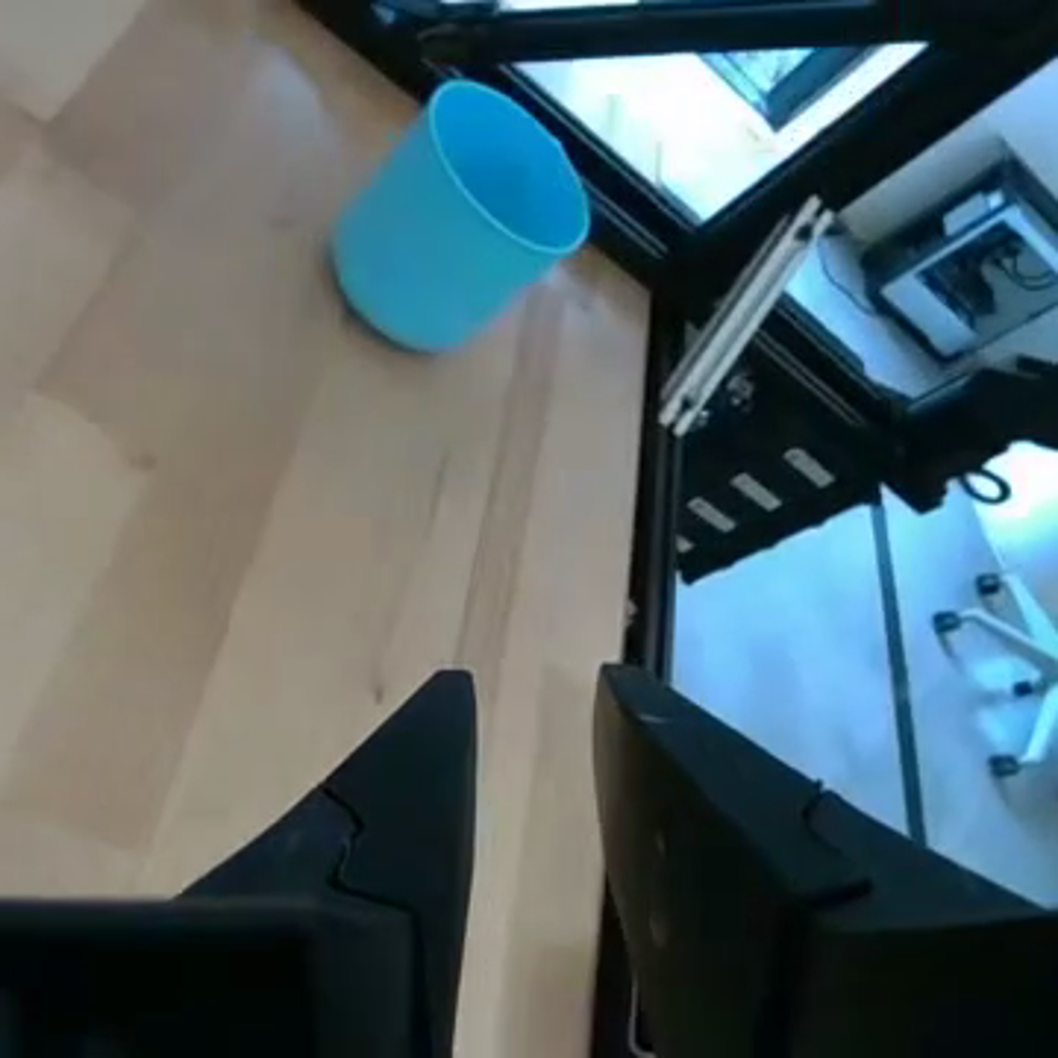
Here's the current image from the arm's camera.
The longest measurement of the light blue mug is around 0.12 meters.
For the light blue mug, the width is 0.08 meters.
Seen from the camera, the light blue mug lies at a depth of 0.37 meters.
